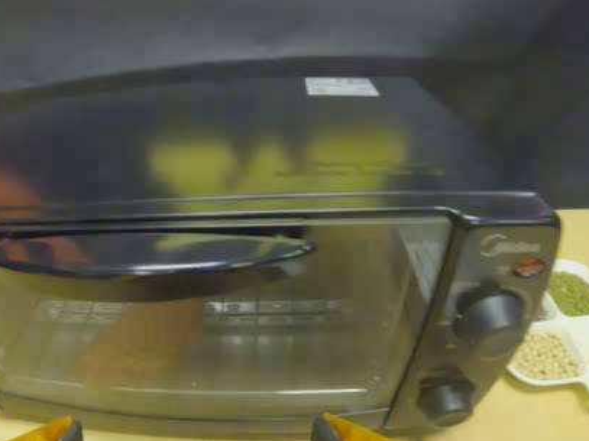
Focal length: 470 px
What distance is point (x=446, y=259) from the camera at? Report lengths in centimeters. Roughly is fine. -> About 18 cm.
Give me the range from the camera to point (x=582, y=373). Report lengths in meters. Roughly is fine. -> About 0.31 m.
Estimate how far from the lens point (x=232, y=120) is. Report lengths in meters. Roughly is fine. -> About 0.26 m.
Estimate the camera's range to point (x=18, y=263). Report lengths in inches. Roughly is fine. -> About 6 in.
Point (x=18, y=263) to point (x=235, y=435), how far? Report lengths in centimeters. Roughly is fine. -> About 21 cm.
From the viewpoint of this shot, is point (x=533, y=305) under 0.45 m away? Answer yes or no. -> Yes.
